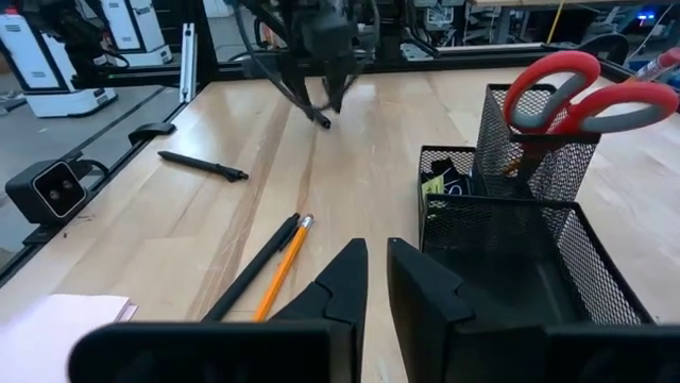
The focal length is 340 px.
- Does the left side of the frame lie nearer to the organizer at 508,148 than the right side does?
- no
- If the camera were focused on the orange pencil at 277,282, would switching to the black pen at 230,173 mean focusing farther away?
- yes
- Does reaching the black pen at 230,173 with the camera take a longer move than reaching the orange pencil at 277,282?
- yes
